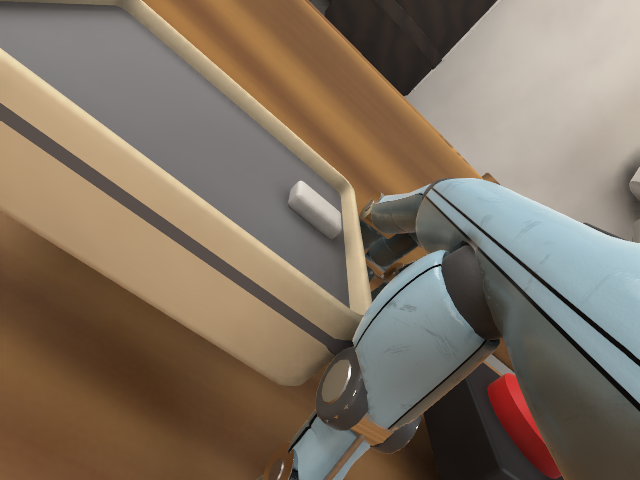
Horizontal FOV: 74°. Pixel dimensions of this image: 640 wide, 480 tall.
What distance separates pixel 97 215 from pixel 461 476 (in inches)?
7.82

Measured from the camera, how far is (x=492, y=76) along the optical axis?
44.44 inches

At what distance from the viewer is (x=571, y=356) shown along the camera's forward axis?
0.063m

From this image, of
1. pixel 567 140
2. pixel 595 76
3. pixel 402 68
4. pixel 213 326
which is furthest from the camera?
pixel 567 140

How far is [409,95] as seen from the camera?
1154mm

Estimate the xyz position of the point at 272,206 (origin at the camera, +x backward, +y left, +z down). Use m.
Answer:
(-0.162, 0.018, -0.013)

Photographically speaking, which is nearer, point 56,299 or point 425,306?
point 425,306

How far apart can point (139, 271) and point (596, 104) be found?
1370mm

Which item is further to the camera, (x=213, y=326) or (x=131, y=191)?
(x=213, y=326)

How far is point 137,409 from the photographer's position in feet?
0.503

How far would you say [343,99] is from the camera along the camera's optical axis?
343mm

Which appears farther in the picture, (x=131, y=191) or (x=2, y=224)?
(x=2, y=224)

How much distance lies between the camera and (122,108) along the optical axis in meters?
0.133

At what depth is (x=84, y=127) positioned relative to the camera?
10.1cm

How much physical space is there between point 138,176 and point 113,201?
1.0 cm

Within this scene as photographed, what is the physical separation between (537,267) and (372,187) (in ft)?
0.994

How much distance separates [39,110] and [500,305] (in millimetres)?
113

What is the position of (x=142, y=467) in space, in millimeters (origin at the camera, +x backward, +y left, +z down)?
(-141, 59, 75)

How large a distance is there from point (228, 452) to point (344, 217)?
0.380 feet

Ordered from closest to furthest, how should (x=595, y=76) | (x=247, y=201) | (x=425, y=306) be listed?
(x=425, y=306), (x=247, y=201), (x=595, y=76)

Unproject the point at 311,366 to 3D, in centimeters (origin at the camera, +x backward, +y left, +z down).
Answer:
(-13.7, 0.3, 4.1)

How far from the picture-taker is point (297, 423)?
205 millimetres

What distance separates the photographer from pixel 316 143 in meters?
0.360
